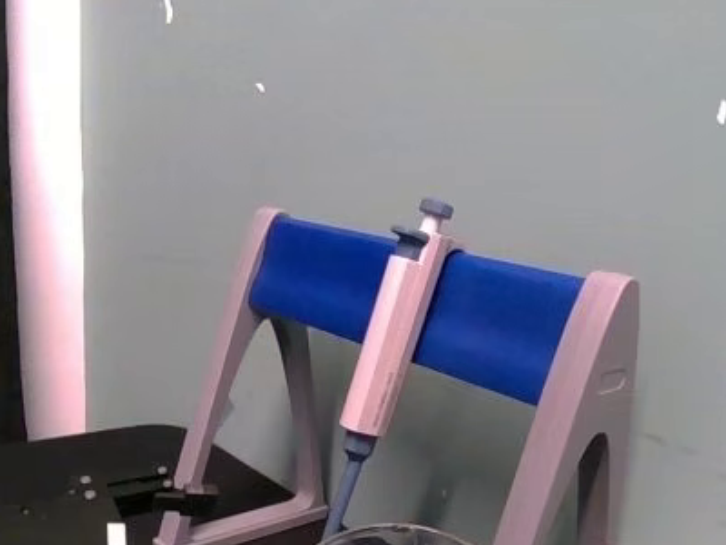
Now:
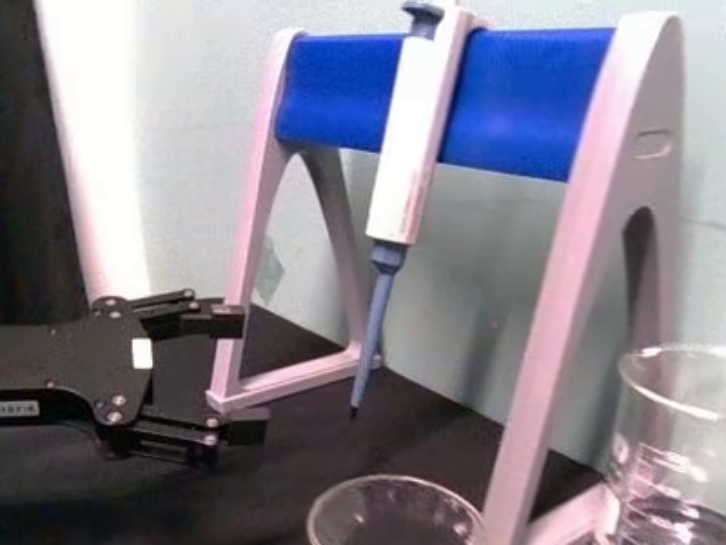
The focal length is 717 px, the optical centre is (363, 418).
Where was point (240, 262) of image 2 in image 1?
[201, 416]
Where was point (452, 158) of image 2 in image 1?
[426, 362]
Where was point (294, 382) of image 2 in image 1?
[244, 532]
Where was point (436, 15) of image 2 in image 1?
[421, 240]
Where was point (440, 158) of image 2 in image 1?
[413, 360]
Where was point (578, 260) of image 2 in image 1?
[542, 481]
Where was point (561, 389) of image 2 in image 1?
out of view
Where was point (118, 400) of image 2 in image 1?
out of view
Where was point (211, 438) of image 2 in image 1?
out of view
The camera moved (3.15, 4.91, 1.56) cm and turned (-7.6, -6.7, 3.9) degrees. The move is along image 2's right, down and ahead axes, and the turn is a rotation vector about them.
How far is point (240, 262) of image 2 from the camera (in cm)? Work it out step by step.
Same point in image 1: (201, 416)
Lens distortion: small
Without the rotation = (201, 416) rotated by (7.6, 6.7, -3.9) degrees = (283, 329)
Parallax in y = 329 - 262 = 67 px
Pixels from centre = 329 - 418 = -89 px
Depth = (focal length * move down - pixels from centre * move ahead) / parallax = (717 * 4.91 - (-89) * 1.56) / 67 = (3520.47 - (-138.84)) / 67 = 3659.31 / 67 = 54.6 cm
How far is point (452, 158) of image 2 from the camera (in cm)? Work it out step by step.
Same point in image 1: (426, 362)
Lens distortion: small
Without the rotation = (426, 362) rotated by (7.6, 6.7, -3.9) degrees = (507, 256)
Parallax in y = 256 - 158 = 98 px
Pixels from centre = 256 - 418 = -162 px
Depth = (focal length * move down - pixels from centre * move ahead) / parallax = (717 * 4.91 - (-162) * 1.56) / 98 = (3520.47 - (-252.72)) / 98 = 3773.19 / 98 = 38.5 cm
